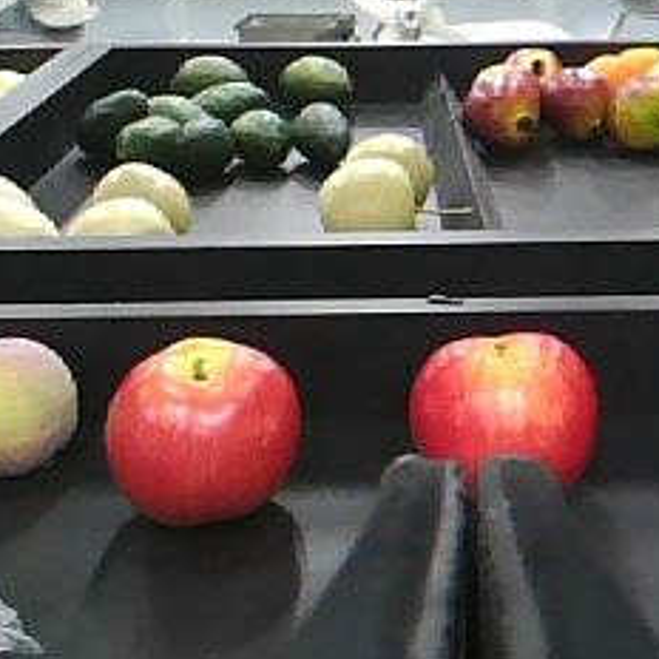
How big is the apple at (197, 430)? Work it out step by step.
Real size ≈ 9.5 cm
Opposite edges: (106, 430), (299, 430)
Size in the image = 299 - 106 = 193 px
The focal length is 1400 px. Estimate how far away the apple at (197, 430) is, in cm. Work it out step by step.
Depth = focal length · real size / size in the image = 1400 · 9.5 / 193 = 68.9 cm
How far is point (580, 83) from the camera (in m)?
1.409
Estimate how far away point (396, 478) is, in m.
0.108
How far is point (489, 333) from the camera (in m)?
0.809
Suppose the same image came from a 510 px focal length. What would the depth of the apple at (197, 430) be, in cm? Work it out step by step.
Depth = focal length · real size / size in the image = 510 · 9.5 / 193 = 25.1 cm
